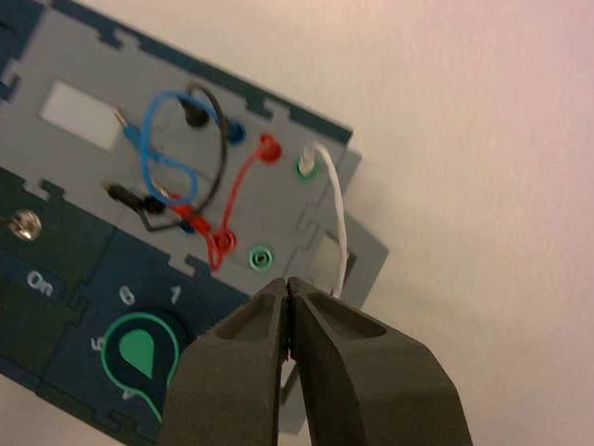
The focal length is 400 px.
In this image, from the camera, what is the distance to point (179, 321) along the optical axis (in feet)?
0.73

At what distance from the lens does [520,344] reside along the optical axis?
1.010 feet

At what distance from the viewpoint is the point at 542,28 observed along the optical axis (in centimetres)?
32.1

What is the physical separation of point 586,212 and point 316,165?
0.734ft

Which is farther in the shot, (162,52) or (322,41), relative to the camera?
(322,41)

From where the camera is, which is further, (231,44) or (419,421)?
(231,44)

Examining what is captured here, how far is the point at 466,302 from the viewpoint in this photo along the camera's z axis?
1.009ft

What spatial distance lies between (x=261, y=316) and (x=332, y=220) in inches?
4.99

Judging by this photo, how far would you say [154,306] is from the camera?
0.22 meters

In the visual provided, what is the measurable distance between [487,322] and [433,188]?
106mm

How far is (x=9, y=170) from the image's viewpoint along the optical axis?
22.3 centimetres

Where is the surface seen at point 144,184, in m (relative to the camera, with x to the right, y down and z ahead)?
(-0.088, -0.022, 0.224)

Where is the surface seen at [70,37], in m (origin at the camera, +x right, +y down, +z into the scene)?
(-0.135, -0.111, 0.226)

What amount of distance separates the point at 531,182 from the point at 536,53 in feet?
0.32

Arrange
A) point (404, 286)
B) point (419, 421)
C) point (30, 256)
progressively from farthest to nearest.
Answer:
point (404, 286), point (30, 256), point (419, 421)

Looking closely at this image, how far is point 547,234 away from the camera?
0.31 m

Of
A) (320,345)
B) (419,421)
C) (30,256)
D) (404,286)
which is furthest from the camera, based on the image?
(404,286)

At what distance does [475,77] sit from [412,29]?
0.200ft

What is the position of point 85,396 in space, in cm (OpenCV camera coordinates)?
(-12.3, 10.1, 21.9)

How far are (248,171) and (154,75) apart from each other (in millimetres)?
80

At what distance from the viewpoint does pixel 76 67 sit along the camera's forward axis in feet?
0.74

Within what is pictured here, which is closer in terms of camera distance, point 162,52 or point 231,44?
point 162,52

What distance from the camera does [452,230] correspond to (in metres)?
0.31
